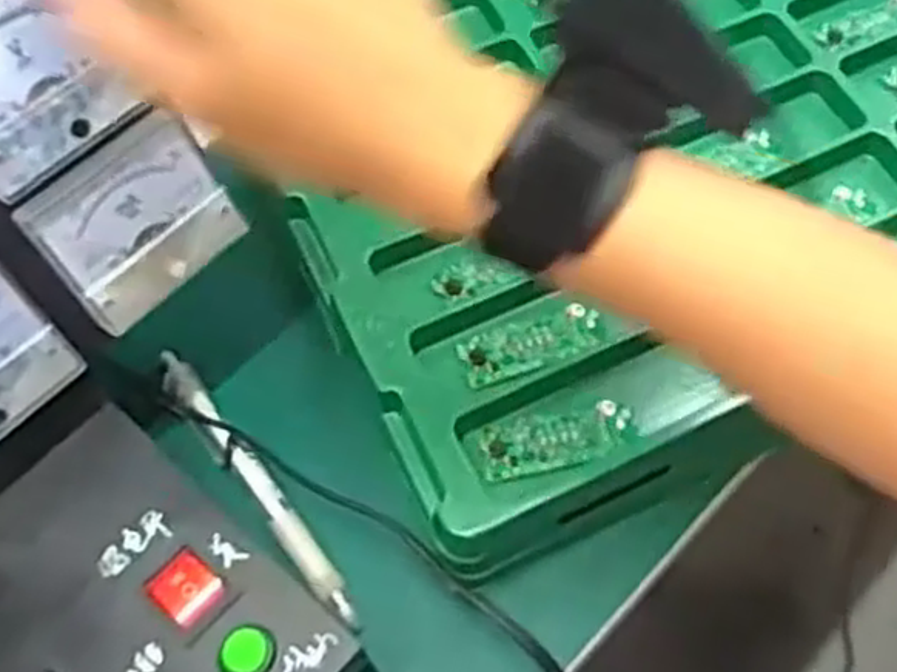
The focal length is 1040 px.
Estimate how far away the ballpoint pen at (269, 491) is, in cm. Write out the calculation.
Opposite edges: (159, 355), (358, 624)
Physical span parallel to the image plane ≈ 13.4 cm
Span in pixels = √((358 − 159)² + (624 − 355)²) = 335 px
Depth = focal length × physical span / span in pixels = 1040 × 13.4 / 335 = 41.6 cm
